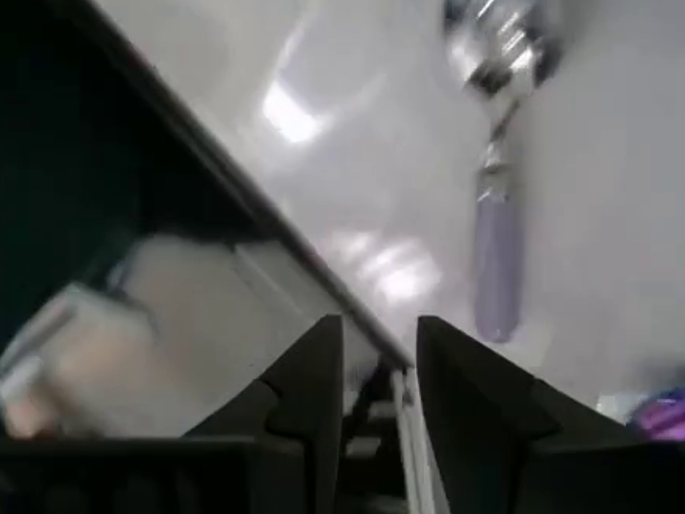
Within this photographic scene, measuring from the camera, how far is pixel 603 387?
0.713ft

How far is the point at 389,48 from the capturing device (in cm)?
17.3

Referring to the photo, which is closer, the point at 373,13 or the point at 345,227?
the point at 373,13

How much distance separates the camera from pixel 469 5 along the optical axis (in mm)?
146

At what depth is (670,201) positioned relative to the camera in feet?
0.508

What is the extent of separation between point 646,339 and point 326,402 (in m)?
0.167

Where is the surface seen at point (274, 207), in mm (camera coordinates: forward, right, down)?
(261, -35, -25)

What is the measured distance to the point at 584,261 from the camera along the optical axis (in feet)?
0.604

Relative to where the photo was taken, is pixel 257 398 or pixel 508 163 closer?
pixel 257 398

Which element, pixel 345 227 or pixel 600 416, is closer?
pixel 600 416

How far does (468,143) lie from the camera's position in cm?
17.9

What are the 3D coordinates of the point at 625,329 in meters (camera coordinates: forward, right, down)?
(0.193, 0.107, 0.028)

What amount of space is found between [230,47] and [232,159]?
0.196 ft

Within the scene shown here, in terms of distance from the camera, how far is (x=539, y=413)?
0.066 meters

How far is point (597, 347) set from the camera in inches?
8.09

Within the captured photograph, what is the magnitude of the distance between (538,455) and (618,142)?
12.6cm

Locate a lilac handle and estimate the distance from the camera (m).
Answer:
(494, 249), 0.196 m

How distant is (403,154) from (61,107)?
199 mm
